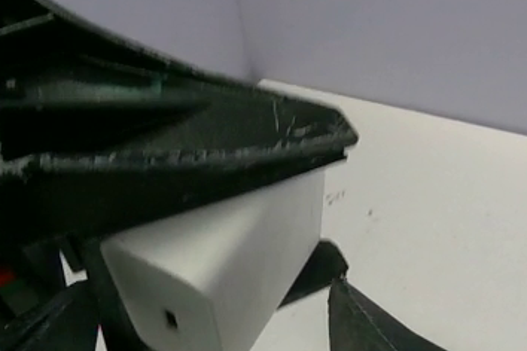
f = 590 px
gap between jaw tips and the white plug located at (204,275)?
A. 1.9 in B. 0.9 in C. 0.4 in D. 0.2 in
B.
